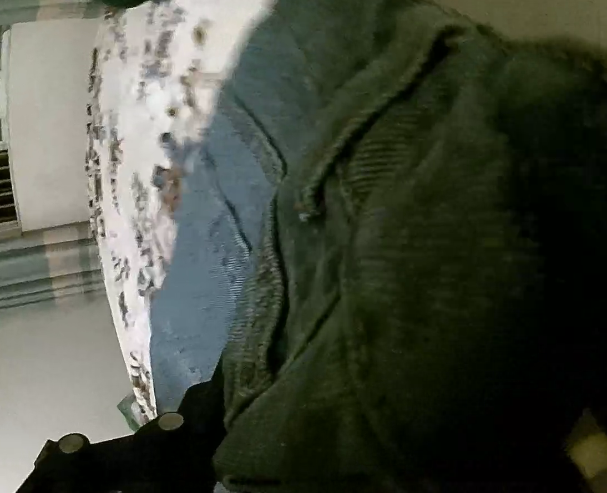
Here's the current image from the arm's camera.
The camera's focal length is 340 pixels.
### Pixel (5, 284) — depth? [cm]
153.1 cm

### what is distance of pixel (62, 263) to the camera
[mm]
1729 mm

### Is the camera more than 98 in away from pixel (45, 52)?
Nope

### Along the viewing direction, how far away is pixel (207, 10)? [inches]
10.8 in

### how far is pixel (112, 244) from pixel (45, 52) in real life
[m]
1.100 m

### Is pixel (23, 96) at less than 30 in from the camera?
Nope

